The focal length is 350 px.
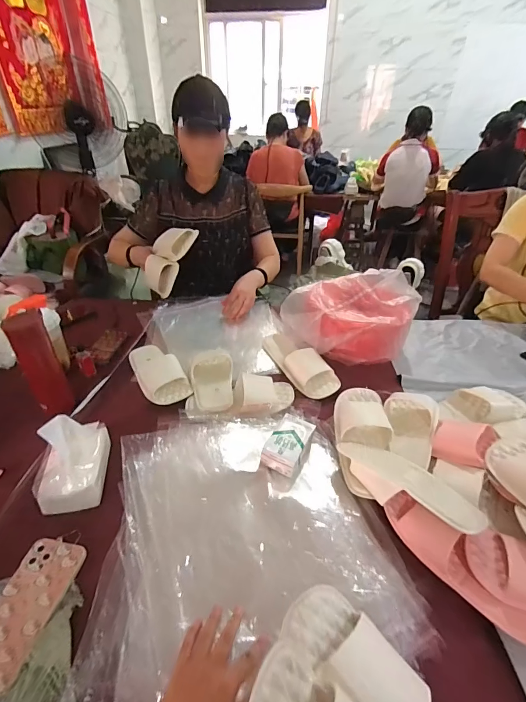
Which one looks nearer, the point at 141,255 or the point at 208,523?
the point at 208,523

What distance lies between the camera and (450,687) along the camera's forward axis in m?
0.398

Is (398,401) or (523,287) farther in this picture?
(523,287)

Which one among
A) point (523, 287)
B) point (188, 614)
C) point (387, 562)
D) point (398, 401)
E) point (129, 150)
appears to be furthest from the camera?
point (129, 150)

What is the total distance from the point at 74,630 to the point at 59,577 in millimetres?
79

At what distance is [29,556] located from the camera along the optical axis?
0.497 metres

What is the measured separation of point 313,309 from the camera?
887 millimetres

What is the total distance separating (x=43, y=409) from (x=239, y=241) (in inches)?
30.04

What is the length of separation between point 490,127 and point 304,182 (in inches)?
40.95

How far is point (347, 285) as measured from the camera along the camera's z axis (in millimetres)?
890

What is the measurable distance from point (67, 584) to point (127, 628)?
0.113 m

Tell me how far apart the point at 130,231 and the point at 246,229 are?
36.9cm

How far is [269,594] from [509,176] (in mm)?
2260

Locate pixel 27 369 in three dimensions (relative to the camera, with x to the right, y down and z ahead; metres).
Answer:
(-0.457, 0.036, 0.682)

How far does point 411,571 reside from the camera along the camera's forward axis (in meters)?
0.490

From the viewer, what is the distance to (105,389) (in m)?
0.780

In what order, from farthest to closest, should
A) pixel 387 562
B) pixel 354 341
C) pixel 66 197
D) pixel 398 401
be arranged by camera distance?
pixel 66 197, pixel 354 341, pixel 398 401, pixel 387 562

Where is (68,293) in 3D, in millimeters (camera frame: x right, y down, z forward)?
(-888, -262, 1609)

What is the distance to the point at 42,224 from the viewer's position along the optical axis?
5.271 ft

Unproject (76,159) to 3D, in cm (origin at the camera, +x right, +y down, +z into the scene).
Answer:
(-104.3, -107.2, 196.7)

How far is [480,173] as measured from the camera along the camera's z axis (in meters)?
1.987

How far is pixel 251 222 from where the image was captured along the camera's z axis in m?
1.179
